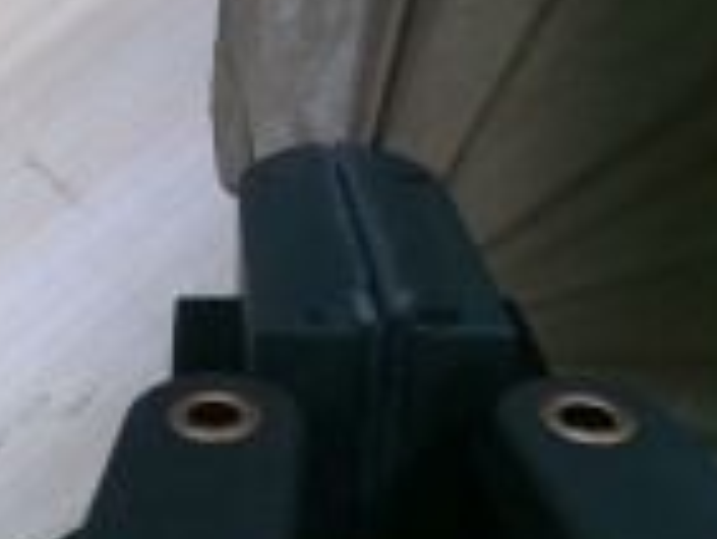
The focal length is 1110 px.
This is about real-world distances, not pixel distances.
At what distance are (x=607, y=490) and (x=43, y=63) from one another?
9.19 inches

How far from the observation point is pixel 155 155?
0.857 feet

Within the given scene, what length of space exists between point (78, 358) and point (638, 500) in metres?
0.184

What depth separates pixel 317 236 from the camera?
3.80 inches

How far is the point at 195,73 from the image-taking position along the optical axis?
0.897 ft

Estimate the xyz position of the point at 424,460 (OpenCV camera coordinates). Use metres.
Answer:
(0.005, 0.014, 0.085)

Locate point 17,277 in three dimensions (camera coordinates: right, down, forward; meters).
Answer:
(-0.077, 0.002, 0.243)

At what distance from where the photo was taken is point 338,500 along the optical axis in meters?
0.085

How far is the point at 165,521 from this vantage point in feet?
0.209

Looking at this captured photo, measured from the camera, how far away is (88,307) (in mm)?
241

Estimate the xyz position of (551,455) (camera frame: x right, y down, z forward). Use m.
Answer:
(0.012, 0.011, 0.072)

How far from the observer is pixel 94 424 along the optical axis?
228mm

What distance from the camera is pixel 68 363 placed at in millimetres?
234

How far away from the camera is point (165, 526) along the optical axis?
64mm
